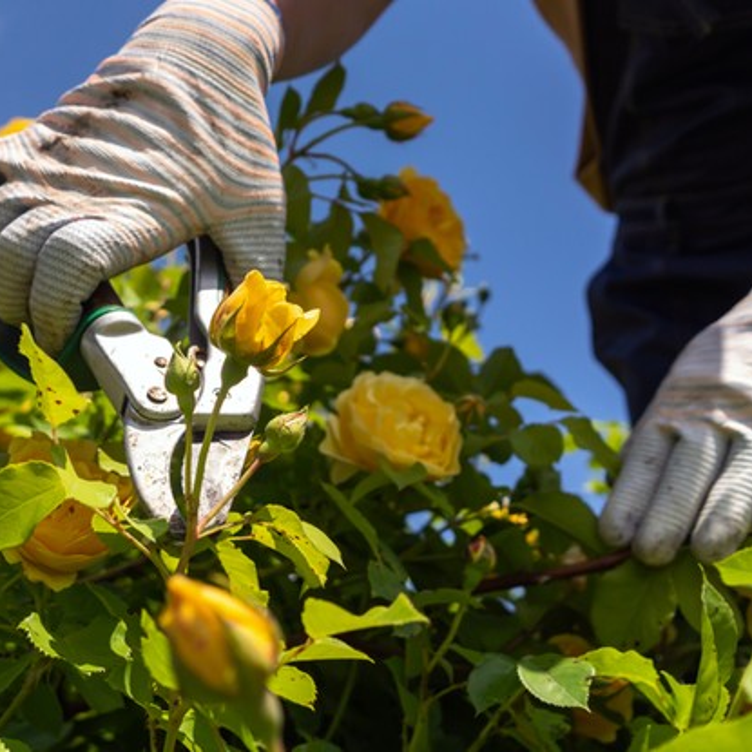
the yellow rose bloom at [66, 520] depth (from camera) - 832mm
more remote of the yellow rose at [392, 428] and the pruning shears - the yellow rose
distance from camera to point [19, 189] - 970mm
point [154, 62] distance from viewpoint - 1054mm
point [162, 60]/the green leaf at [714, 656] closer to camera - the green leaf at [714, 656]
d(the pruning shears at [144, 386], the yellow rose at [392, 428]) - 201mm
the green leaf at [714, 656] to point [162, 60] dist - 502mm
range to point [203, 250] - 1039mm
